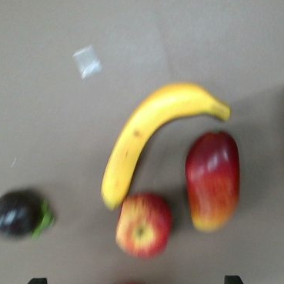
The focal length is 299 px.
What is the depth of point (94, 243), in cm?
41.5
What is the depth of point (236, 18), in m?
0.334
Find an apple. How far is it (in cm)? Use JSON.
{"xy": [143, 225], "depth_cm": 34.6}
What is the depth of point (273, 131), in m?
0.367
